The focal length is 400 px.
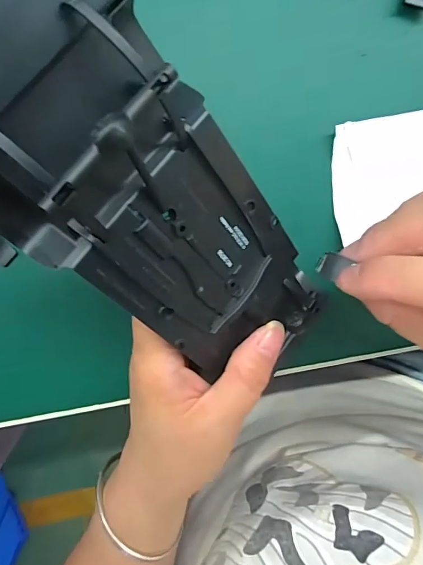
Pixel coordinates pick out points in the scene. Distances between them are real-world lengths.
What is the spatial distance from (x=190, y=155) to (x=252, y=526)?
0.691 ft

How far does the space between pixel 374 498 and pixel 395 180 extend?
0.558ft

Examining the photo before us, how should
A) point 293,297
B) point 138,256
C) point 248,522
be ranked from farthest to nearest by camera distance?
point 248,522 → point 293,297 → point 138,256

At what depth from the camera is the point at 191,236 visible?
0.142m

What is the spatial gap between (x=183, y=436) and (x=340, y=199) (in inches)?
5.68

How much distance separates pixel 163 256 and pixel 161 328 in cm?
2.9

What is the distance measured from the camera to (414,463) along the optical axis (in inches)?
10.47

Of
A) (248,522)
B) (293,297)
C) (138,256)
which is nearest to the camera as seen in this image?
(138,256)

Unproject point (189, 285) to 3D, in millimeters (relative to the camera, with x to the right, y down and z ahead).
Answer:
(-10, 0, 152)

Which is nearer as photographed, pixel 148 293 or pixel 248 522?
pixel 148 293

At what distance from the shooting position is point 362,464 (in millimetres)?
271

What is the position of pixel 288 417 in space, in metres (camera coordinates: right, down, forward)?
(0.058, 0.104, 0.341)

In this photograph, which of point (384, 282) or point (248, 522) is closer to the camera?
point (384, 282)

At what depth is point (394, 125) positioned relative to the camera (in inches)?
8.39

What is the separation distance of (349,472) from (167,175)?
22.3cm

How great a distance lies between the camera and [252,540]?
233 mm

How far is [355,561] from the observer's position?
0.217m

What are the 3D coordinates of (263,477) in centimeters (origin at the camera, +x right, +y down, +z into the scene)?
(3.2, 12.5, 28.4)

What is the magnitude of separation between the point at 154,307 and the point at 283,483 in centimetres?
18.0

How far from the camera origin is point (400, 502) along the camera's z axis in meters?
0.228

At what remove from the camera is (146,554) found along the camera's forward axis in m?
0.226

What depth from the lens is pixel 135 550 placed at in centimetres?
22.3
